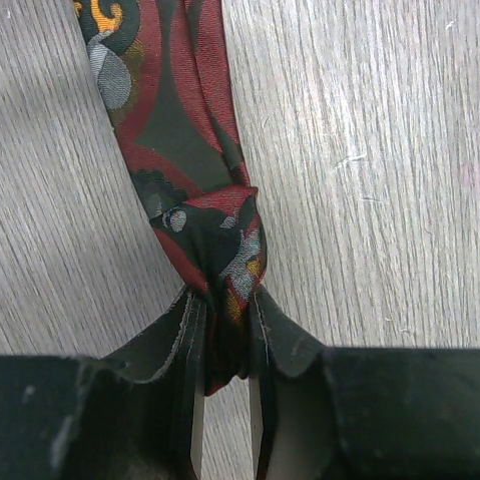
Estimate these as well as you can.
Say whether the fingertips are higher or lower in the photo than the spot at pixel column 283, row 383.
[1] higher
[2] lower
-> 1
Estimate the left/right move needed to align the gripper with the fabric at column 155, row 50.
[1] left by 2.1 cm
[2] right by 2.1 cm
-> 1
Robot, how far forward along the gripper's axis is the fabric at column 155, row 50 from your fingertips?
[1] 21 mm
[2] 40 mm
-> 2
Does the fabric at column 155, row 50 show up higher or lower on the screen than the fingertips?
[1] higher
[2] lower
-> 1
